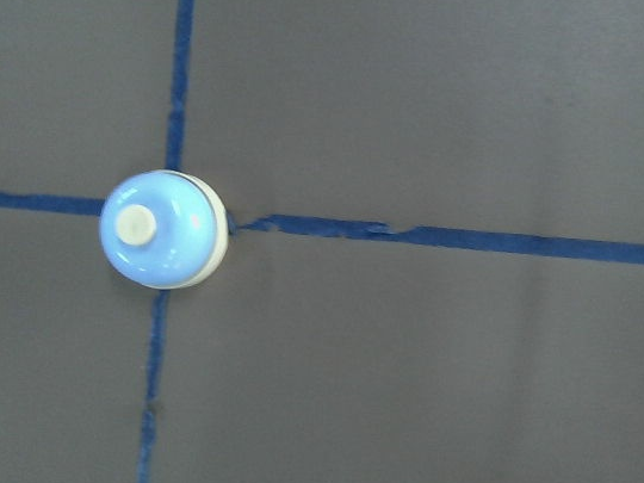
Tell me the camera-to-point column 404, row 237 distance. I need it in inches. 12.0 inches.
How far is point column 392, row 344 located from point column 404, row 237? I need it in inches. 2.3 inches.
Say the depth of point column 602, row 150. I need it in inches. 11.4 inches.
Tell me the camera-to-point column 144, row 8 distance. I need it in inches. 13.2 inches.
